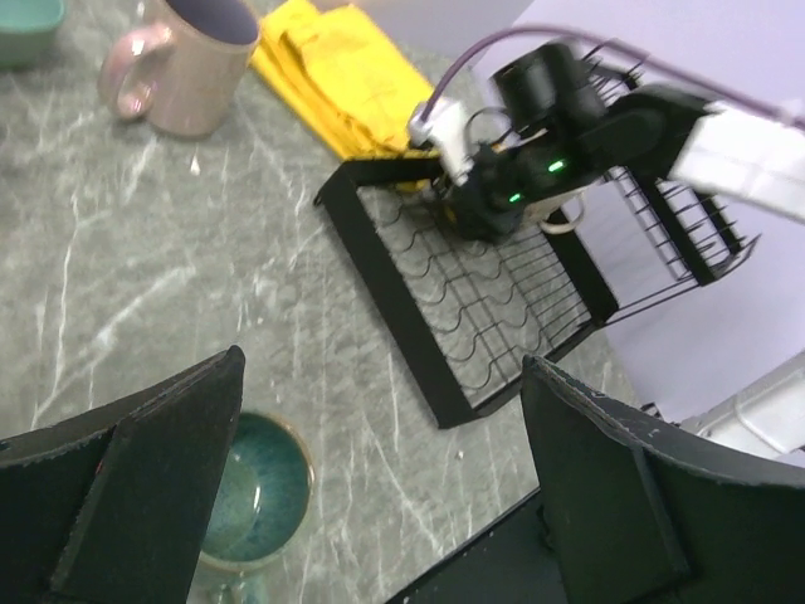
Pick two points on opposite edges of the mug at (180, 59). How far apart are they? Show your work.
True size: about 9.2 cm
Edges: (125, 36), (236, 82)
Apparent size = sqrt((236 - 125)^2 + (82 - 36)^2) = 120 px
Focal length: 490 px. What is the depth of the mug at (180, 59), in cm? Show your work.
Depth = focal length * true size / apparent size = 490 * 9.2 / 120 = 37.6 cm
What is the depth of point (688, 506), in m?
0.06
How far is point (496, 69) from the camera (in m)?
0.94
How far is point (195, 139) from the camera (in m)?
0.48
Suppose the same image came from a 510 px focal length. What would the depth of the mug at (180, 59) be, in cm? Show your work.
Depth = focal length * true size / apparent size = 510 * 9.2 / 120 = 39.1 cm
